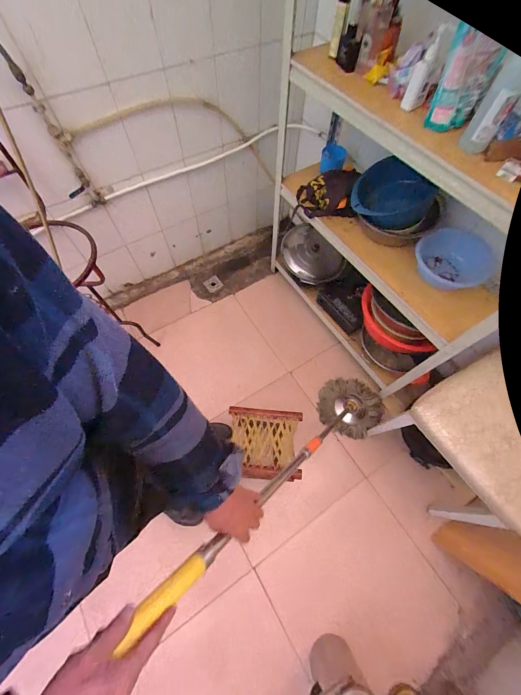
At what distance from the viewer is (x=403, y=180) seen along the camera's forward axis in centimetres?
84.2

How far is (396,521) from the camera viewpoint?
117.6 centimetres

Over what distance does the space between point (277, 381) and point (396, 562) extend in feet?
2.938

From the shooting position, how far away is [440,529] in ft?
3.653

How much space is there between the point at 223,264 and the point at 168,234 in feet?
1.162

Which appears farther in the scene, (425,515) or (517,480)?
(425,515)

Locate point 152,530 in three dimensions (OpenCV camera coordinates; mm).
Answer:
(-399, 672, 1008)

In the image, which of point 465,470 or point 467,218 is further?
point 467,218

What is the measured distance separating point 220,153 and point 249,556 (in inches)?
68.48

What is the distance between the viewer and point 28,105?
2.733 feet

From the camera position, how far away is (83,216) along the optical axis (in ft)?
3.872

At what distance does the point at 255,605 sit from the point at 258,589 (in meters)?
0.047

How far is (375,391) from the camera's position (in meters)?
1.317

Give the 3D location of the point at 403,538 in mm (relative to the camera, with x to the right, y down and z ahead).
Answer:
(602, 800, 1149)

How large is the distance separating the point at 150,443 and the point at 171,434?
0.079 feet

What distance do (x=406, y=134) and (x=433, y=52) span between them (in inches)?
6.12

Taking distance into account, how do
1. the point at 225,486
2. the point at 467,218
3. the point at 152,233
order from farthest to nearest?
the point at 152,233 > the point at 467,218 > the point at 225,486

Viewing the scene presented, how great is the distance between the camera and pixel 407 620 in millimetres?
1015

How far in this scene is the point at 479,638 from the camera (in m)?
0.966

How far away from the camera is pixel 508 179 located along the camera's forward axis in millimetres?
603

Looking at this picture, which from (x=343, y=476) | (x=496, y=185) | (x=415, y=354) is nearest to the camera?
(x=496, y=185)

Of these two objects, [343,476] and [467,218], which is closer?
[467,218]

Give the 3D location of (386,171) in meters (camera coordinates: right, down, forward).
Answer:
(0.398, -0.555, 0.865)
